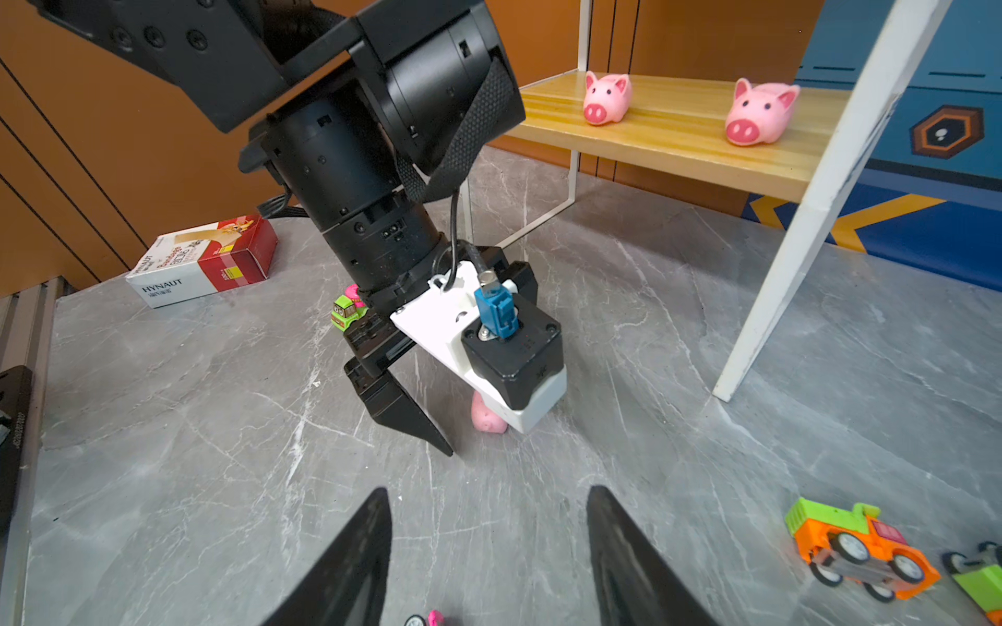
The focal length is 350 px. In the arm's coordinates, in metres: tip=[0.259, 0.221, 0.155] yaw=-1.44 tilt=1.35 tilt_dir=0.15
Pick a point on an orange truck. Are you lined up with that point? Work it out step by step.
Orange truck: at (850, 546)
Where the gripper would land if it went straight down: below the image
Offset right in the image: about 0.174 m
Offset up in the image: about 0.019 m
Image right, in the arm's axes = (cos(yaw), sin(yaw)) = (cos(-1.44), sin(-1.44)) = (0.130, -0.991)
Image up, in the arm's axes = (-sin(yaw), cos(yaw)) = (0.991, 0.130)
Move = offset right * image right + offset up * image up = 0.174 * (0.130, -0.991) + 0.019 * (0.991, 0.130) = (0.041, -0.170) m
Goal = tip + move = (0.259, 0.221) + (0.041, -0.170) = (0.300, 0.051) m
Length of the move = sqrt(0.041^2 + (-0.170)^2) = 0.175 m
Lined up (within 0.02 m)? 0.175 >= 0.02, so no
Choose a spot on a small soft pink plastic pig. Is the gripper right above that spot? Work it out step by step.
Small soft pink plastic pig: at (760, 113)
Where the gripper would land if it went straight down: below the image
Offset right in the image: about 0.161 m
Offset up in the image: about 0.175 m
Image right, in the arm's axes = (cos(yaw), sin(yaw)) = (cos(-1.44), sin(-1.44)) = (0.130, -0.991)
Image up, in the arm's axes = (-sin(yaw), cos(yaw)) = (0.991, 0.130)
Move = offset right * image right + offset up * image up = 0.161 * (0.130, -0.991) + 0.175 * (0.991, 0.130) = (0.194, -0.137) m
Goal = tip + move = (0.259, 0.221) + (0.194, -0.137) = (0.453, 0.084) m
Length of the move = sqrt(0.194^2 + (-0.137)^2) = 0.237 m
Lined up (within 0.02 m)? 0.237 >= 0.02, so no
